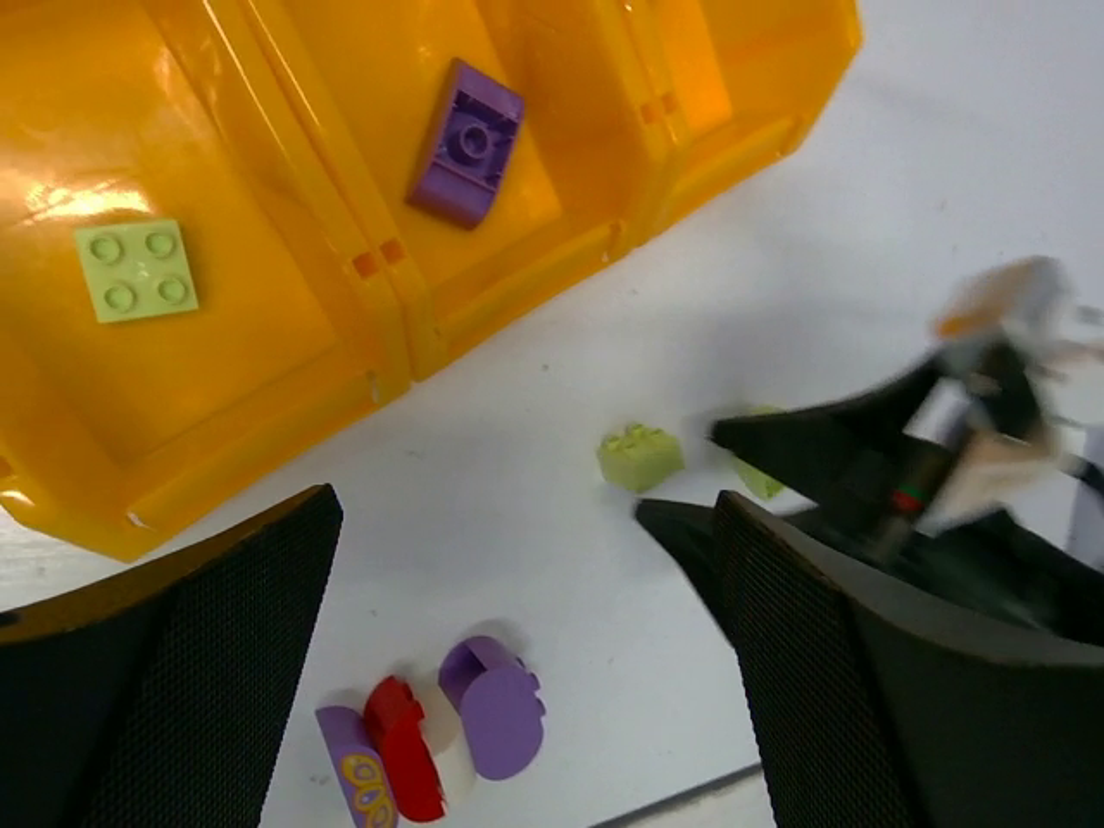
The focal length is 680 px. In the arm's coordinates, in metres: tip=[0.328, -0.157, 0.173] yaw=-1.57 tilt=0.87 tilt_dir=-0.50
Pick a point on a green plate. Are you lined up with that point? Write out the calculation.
Green plate: pixel (137, 271)
Going straight down, the gripper lands at: (370, 418)
Offset right in the image ≈ -0.075 m
Offset up in the image ≈ 0.054 m
Image right, in the arm's axes = (cos(yaw), sin(yaw)) = (cos(-1.57), sin(-1.57)) = (0.001, -1.000)
Image up, in the arm's axes = (-sin(yaw), cos(yaw)) = (1.000, 0.001)
Move = offset right × image right + offset up × image up = -0.075 × (0.001, -1.000) + 0.054 × (1.000, 0.001) = (0.054, 0.075) m
Target = tip + move = (0.328, -0.157) + (0.054, 0.075) = (0.382, -0.082) m
Length of the move = √(0.054² + 0.075²) = 0.092 m
Lined up (within 0.02 m)? 0.092 ≥ 0.02, so no
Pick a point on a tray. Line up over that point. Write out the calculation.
Tray: pixel (725, 69)
Going straight down, the gripper lands at: (370, 418)
Offset right in the image ≈ 0.194 m
Offset up in the image ≈ 0.168 m
Image right, in the arm's axes = (cos(yaw), sin(yaw)) = (cos(-1.57), sin(-1.57)) = (0.001, -1.000)
Image up, in the arm's axes = (-sin(yaw), cos(yaw)) = (1.000, 0.001)
Move = offset right × image right + offset up × image up = 0.194 × (0.001, -1.000) + 0.168 × (1.000, 0.001) = (0.168, -0.194) m
Target = tip + move = (0.328, -0.157) + (0.168, -0.194) = (0.496, -0.351) m
Length of the move = √(0.168² + (-0.194)²) = 0.257 m
Already lined up (within 0.02 m)? 0.257 ≥ 0.02, so no
